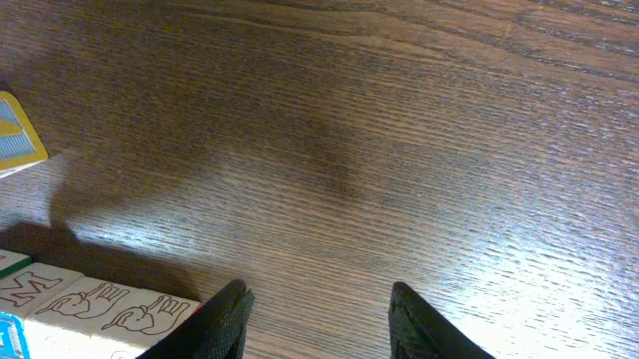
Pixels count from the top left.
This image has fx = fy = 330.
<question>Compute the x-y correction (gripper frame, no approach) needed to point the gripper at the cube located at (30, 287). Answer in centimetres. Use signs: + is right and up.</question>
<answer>[-13, -3]</answer>
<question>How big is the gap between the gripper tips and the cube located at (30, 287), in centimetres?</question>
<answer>14</answer>
